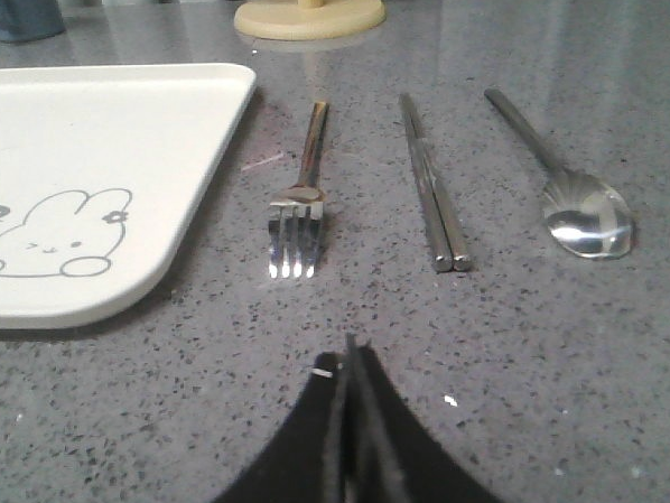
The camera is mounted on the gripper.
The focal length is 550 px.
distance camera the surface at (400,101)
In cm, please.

Around 35.9 centimetres

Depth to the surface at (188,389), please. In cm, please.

Around 17.6 centimetres

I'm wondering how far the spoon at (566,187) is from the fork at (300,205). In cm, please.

Around 11.9 centimetres

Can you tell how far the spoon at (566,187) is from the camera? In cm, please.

Around 24.7 centimetres

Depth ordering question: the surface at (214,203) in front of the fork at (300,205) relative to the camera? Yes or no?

No

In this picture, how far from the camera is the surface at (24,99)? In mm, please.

Around 391 millimetres

